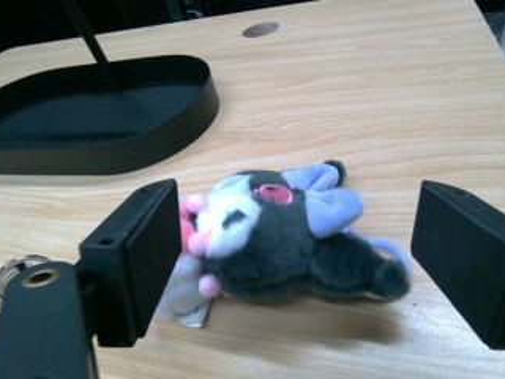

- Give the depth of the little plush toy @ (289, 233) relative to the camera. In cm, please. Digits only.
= 14.4
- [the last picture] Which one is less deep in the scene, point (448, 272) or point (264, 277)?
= point (448, 272)
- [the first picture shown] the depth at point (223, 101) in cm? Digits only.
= 33.2
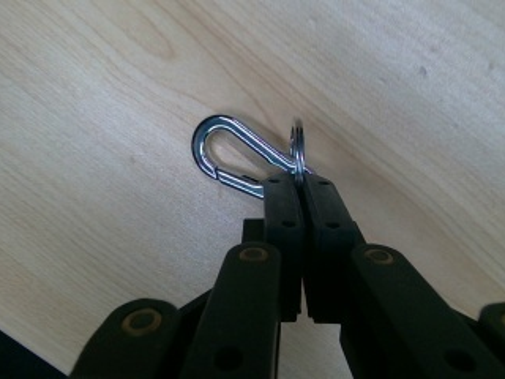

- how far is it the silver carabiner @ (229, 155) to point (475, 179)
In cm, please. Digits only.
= 8.8
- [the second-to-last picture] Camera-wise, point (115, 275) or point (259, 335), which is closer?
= point (115, 275)
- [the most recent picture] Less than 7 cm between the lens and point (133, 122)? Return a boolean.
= false
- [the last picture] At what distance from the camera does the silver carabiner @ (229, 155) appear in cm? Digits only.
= 12.6
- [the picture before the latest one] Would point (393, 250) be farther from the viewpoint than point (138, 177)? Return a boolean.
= false
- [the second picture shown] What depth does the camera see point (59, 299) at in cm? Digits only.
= 14.3
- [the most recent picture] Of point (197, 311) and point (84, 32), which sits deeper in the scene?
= point (84, 32)
